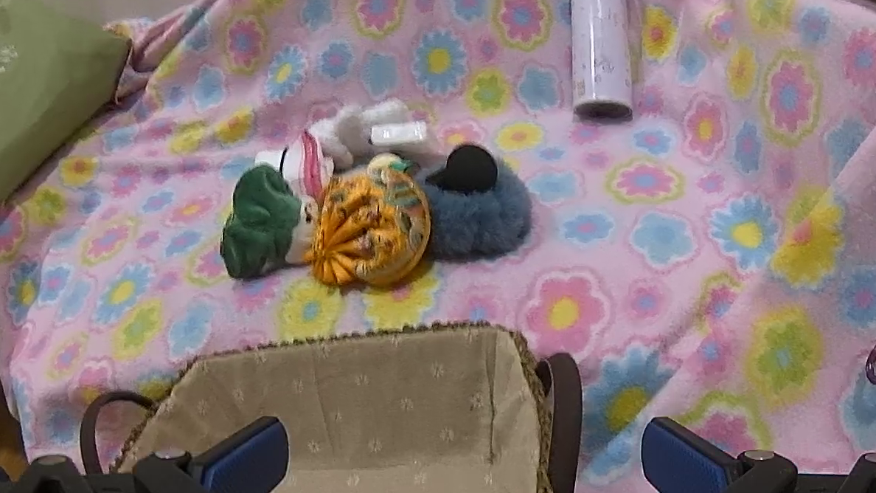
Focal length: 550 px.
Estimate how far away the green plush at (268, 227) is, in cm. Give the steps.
Real size: about 7.8 cm
Endpoints: (256, 276), (282, 177)
Size in pixels = sqrt((282 - 256)^2 + (276 - 177)^2) = 102 px
Depth = focal length * real size / size in pixels = 550 * 7.8 / 102 = 42.1 cm
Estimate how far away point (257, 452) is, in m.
0.111
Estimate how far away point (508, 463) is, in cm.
30.2
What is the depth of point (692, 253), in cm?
35.9
